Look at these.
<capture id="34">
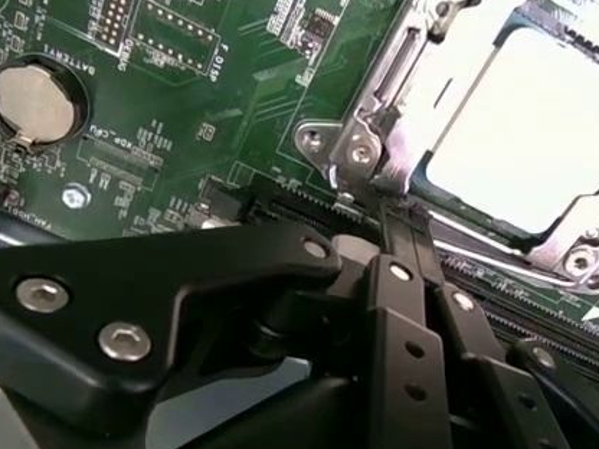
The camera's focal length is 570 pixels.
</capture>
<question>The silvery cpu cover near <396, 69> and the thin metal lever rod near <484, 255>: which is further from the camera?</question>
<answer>The thin metal lever rod.</answer>
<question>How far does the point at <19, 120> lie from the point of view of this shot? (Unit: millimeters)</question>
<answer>Around 153 millimeters.</answer>
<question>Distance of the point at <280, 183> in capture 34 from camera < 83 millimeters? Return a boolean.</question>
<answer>False</answer>
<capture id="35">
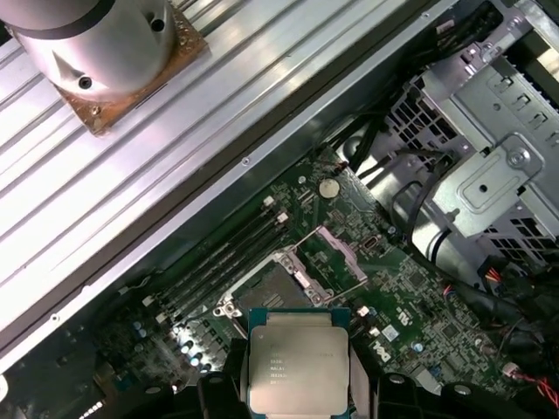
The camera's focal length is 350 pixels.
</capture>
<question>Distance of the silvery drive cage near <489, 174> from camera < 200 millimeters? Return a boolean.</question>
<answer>False</answer>
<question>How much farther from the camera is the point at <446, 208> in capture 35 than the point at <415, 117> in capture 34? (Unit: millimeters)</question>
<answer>121 millimeters.</answer>
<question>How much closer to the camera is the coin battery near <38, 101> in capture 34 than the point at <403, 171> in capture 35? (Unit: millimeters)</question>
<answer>210 millimeters.</answer>
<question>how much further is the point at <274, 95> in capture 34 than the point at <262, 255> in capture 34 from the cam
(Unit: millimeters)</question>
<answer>Around 46 millimeters.</answer>
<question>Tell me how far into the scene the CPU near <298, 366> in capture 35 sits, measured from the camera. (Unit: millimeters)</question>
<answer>Around 144 millimeters.</answer>
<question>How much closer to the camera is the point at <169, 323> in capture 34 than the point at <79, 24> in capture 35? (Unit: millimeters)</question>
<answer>195 millimeters.</answer>
